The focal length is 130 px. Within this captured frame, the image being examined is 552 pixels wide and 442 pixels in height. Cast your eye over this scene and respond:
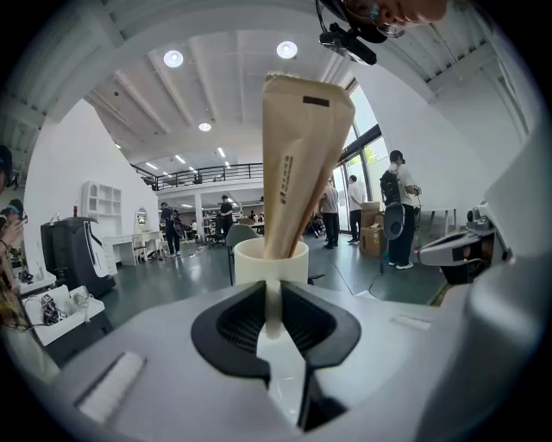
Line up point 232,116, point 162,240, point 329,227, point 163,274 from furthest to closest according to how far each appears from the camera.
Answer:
1. point 232,116
2. point 162,240
3. point 329,227
4. point 163,274

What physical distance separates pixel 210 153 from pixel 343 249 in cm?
815.1

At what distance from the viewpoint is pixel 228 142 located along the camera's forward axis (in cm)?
621.5

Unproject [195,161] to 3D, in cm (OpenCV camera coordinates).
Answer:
(-470.7, -352.1, 682.8)

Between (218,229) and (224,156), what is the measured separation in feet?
16.71

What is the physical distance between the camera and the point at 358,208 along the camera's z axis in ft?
9.50

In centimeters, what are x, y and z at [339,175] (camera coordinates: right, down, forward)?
(234.9, -153.9, 419.7)

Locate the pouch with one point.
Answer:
[297,164]

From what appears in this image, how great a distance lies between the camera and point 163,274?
1821 millimetres

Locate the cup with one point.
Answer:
[271, 258]

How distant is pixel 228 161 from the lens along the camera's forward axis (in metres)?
7.27

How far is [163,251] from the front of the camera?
3310mm

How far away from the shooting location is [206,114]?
5.06 m

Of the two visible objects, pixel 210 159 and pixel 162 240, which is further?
pixel 210 159

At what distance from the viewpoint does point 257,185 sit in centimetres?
617.9

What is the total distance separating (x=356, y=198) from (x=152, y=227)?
6.02m

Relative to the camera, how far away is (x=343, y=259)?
81.46 inches

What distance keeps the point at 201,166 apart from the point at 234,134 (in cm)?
285.7

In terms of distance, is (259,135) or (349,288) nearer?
(349,288)
